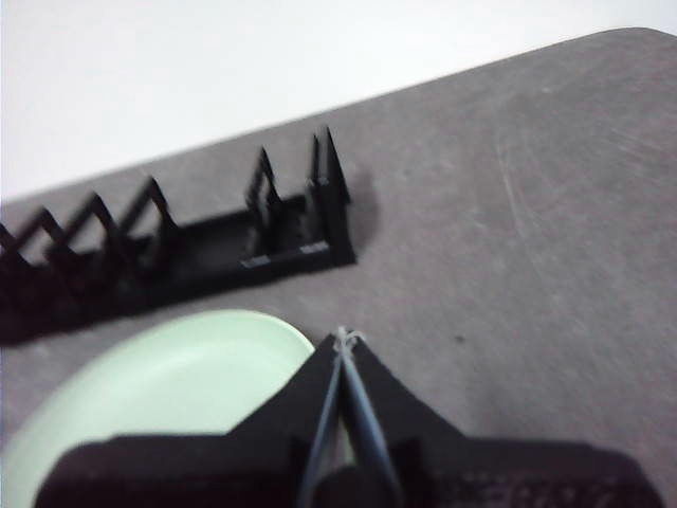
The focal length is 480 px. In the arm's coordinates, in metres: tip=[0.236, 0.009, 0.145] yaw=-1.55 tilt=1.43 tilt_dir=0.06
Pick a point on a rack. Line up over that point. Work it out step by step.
Rack: pixel (181, 249)
Going straight down, the gripper lands: below the image
Gap right in the image ≈ -0.199 m
Gap up in the image ≈ 0.323 m
Image right, in the arm's axes = (cos(yaw), sin(yaw)) = (cos(-1.55), sin(-1.55)) = (0.021, -1.000)
Image up, in the arm's axes = (-sin(yaw), cos(yaw)) = (1.000, 0.021)
Move = gap right × image right + gap up × image up = -0.199 × (0.021, -1.000) + 0.323 × (1.000, 0.021) = (0.319, 0.206) m
New position = tip + move = (0.236, 0.009) + (0.319, 0.206) = (0.555, 0.215) m
Distance to move = √(0.319² + 0.206²) = 0.380 m
Lined up before the move (within 0.02 m)? 0.380 ≥ 0.02, so no
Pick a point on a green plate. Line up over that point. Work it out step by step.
Green plate: pixel (170, 386)
Going straight down, the gripper lands: below the image
Gap right in the image ≈ -0.160 m
Gap up in the image ≈ 0.148 m
Image right, in the arm's axes = (cos(yaw), sin(yaw)) = (cos(-1.55), sin(-1.55)) = (0.021, -1.000)
Image up, in the arm's axes = (-sin(yaw), cos(yaw)) = (1.000, 0.021)
Move = gap right × image right + gap up × image up = -0.160 × (0.021, -1.000) + 0.148 × (1.000, 0.021) = (0.145, 0.163) m
New position = tip + move = (0.236, 0.009) + (0.145, 0.163) = (0.381, 0.172) m
Distance to move = √(0.145² + 0.163²) = 0.218 m
Lined up before the move (within 0.02 m)? 0.218 ≥ 0.02, so no
